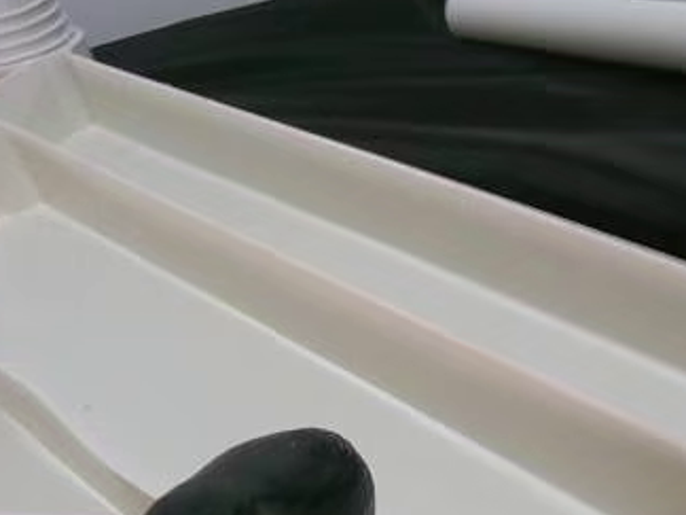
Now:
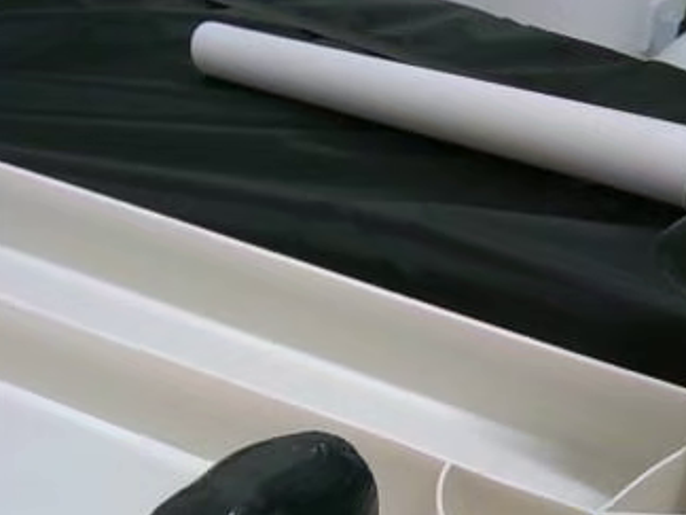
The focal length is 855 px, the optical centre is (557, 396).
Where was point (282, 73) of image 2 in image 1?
[524, 23]
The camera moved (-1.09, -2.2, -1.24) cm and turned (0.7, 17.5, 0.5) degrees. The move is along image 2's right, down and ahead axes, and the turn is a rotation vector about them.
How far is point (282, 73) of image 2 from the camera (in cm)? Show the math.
Match in image 1: (524, 23)
Lens distortion: small
With the camera's turn undone = (524, 23) rotated by (-0.7, -17.5, -0.5) degrees = (248, 14)
Parallax in y = 14 - 73 = -59 px
Pixels from centre = 14 - 396 = -382 px
Depth = (focal length * move down - pixels from centre * move ahead) / parallax = (855 * (-2.2) - (-382) * (-1.24)) / (-59) = (-1881 - 473.68) / (-59) = -2354.68 / (-59) = 39.9 cm
